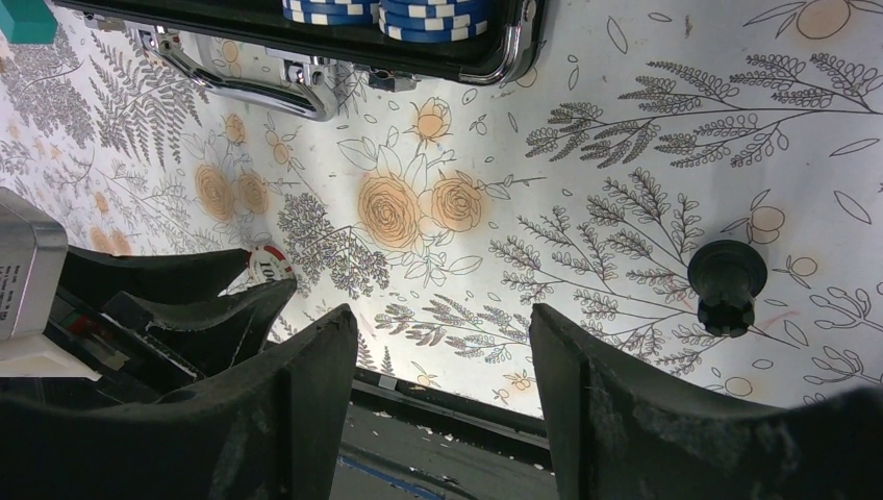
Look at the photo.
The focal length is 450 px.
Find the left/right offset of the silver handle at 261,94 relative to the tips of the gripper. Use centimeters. Should be 9.5 centimeters to the left.
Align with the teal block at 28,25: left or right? Hmm, left.
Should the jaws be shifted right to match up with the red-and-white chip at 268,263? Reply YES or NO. NO
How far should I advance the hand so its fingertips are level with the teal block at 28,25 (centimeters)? 24.2 centimeters from the fingertips.
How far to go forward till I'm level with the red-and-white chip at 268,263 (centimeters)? About 10.4 centimeters.
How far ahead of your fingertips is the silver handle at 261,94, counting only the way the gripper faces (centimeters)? 13.3 centimeters or so.
